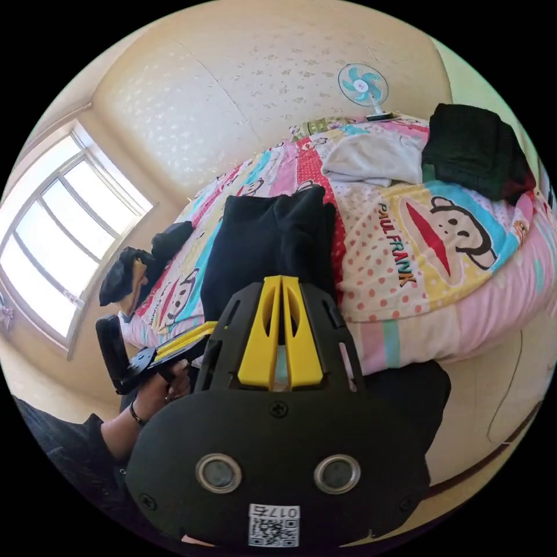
Q: Find the distance between pixel (145, 223) and the camera. In mm, please. Just the number.
A: 1381
Q: What is the Euclidean distance between pixel (379, 174) and pixel (390, 259) in mm? Just the number.
A: 257
Q: Could you estimate how far pixel (379, 174) is from the camera in mm? Just the number.
A: 290
Q: If you measured straight from pixel (195, 169) to pixel (375, 303) with a ruler, what would you get in mm? Just the number.
A: 2060
